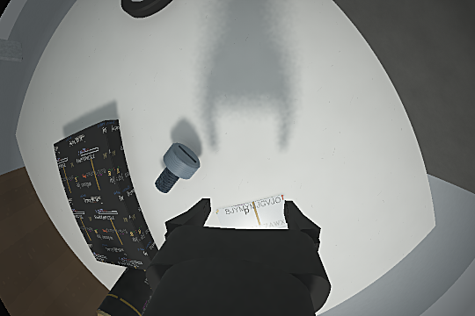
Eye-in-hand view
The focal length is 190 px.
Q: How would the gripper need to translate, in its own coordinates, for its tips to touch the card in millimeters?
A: 6 mm right, 39 mm down and 51 mm forward in the gripper frame.
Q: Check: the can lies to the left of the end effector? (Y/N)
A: Y.
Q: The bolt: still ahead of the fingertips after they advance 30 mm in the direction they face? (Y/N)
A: N.
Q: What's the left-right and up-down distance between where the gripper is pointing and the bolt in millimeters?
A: Just 68 mm left and 32 mm up.
